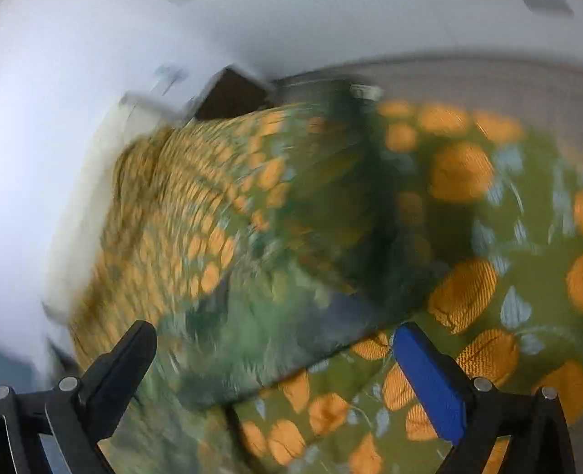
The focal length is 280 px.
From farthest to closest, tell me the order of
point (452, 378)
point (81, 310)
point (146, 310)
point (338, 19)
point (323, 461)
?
point (81, 310), point (338, 19), point (146, 310), point (323, 461), point (452, 378)

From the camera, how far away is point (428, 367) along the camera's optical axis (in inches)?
3.12

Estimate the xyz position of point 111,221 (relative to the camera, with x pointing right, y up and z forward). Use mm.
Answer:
(-1024, 92, 1360)

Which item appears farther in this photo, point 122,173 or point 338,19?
point 122,173

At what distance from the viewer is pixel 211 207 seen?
0.574 metres

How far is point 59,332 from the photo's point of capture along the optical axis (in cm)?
165.3

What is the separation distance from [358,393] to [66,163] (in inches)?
79.90

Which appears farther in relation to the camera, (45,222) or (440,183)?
(45,222)

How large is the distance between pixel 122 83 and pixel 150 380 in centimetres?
181.9

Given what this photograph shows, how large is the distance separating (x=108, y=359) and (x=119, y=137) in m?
1.801

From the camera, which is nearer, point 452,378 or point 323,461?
point 452,378

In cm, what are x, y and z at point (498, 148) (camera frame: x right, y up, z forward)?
(16.9, 7.2, 17.2)

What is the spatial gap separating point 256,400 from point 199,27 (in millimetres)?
2039

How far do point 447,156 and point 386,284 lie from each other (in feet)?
0.404

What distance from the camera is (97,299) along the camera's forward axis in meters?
1.274

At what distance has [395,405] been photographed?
168mm

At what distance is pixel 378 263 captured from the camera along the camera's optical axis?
0.230 m

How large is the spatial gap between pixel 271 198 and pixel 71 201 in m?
1.741

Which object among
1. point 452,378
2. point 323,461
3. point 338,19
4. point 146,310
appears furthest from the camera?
point 338,19

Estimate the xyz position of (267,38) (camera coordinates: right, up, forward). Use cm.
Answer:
(-11.8, 113.0, 129.8)

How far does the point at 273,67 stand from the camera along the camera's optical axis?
1637 mm

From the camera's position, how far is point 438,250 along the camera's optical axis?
0.191 metres

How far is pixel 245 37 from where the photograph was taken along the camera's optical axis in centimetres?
137.8
